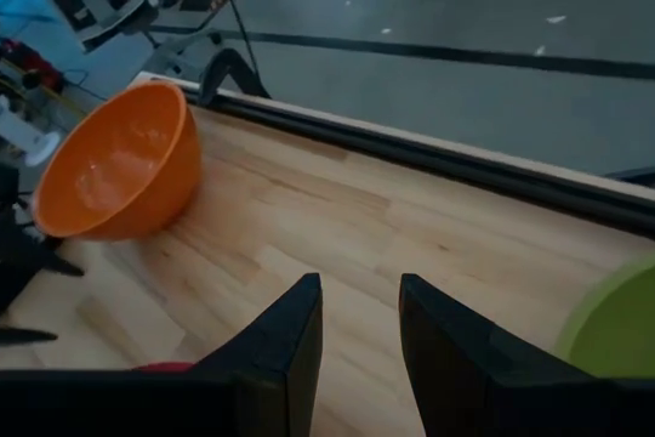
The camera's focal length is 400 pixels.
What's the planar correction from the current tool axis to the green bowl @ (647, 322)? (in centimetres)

Move 17.0 centimetres to the right and 7.3 centimetres down.

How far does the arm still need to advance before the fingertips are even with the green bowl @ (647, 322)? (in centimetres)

8.8 centimetres more.

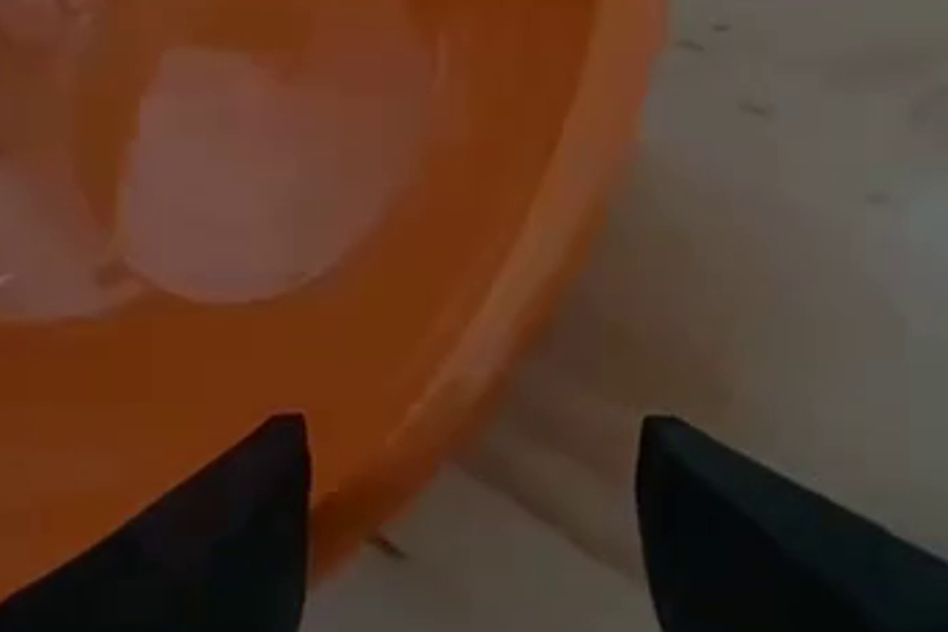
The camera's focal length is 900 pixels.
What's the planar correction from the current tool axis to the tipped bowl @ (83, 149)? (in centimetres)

Move 8.4 centimetres to the left and 1.2 centimetres up.

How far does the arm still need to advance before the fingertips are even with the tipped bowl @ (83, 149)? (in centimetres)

11.6 centimetres more.

